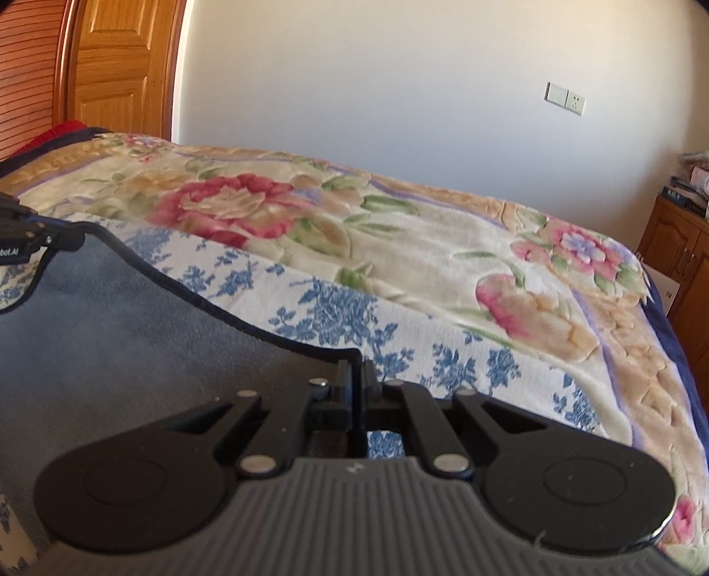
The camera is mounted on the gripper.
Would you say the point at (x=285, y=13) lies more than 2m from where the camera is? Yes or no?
No
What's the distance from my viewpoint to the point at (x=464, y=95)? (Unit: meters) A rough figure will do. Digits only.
1.08
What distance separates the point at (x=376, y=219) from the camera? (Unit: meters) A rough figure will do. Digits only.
0.49
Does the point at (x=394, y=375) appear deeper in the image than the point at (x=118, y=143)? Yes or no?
No
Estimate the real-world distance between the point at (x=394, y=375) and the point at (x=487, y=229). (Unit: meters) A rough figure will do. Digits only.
0.38
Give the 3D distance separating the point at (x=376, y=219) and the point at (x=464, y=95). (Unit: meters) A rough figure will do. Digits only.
0.97
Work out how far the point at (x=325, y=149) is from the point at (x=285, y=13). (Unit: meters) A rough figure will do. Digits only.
0.72
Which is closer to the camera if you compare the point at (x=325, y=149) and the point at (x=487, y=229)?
point at (x=487, y=229)
